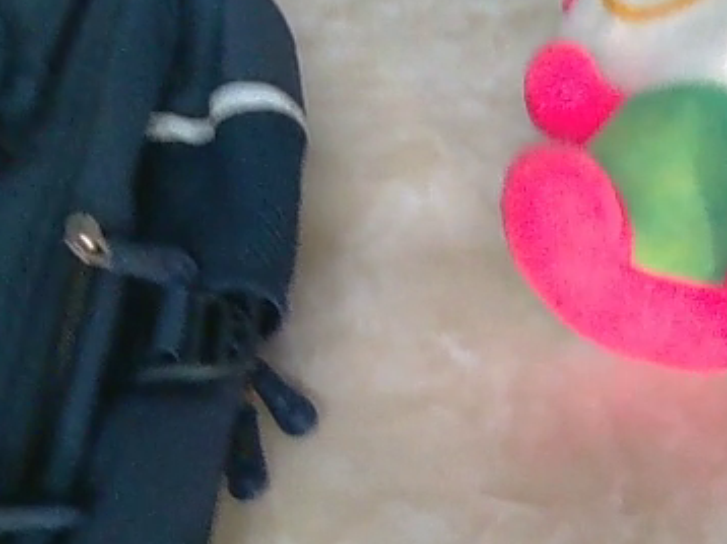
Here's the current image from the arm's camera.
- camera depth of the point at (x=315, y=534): 0.248 meters.
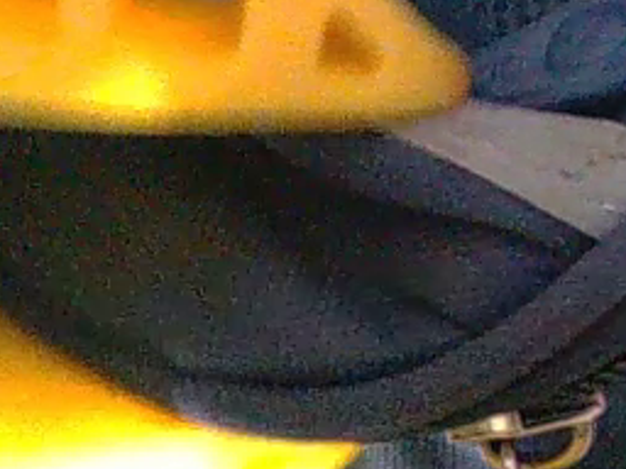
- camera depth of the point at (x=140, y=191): 0.094 meters.
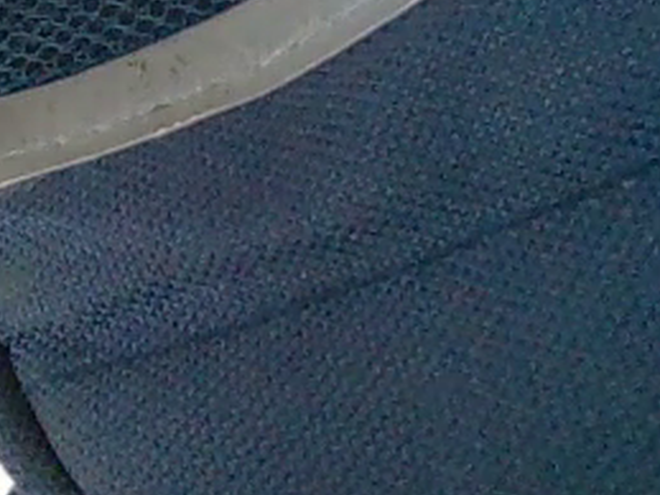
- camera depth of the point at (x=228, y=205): 0.078 meters.
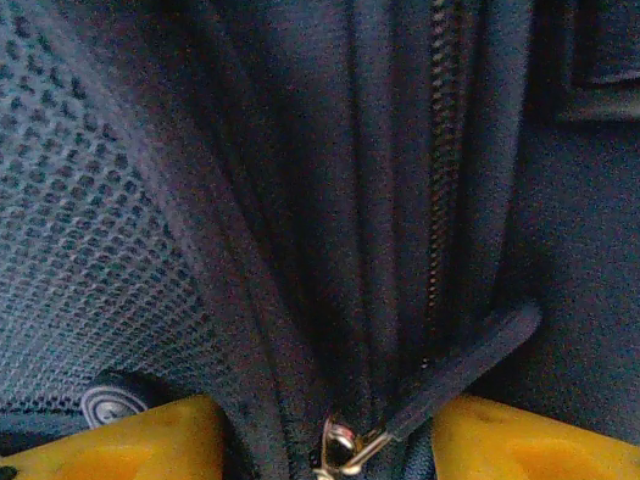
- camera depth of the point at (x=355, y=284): 0.081 meters.
